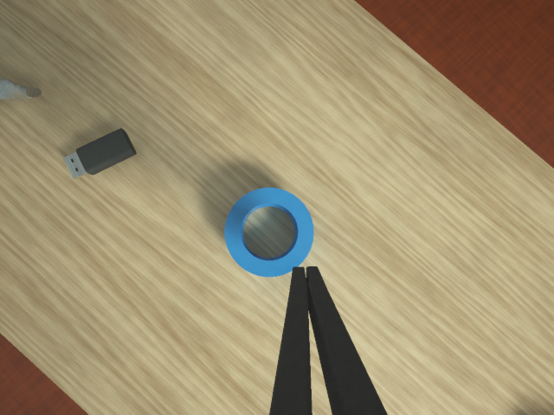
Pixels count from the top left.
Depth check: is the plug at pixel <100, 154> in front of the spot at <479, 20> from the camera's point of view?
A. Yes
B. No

A. Yes

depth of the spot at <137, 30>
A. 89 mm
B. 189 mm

B. 189 mm

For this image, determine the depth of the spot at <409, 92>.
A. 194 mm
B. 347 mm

A. 194 mm

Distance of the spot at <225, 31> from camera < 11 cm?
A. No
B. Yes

A. No

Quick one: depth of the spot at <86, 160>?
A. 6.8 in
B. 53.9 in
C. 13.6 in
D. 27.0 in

A. 6.8 in

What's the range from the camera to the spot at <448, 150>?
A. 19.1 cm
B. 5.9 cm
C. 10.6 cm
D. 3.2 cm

A. 19.1 cm

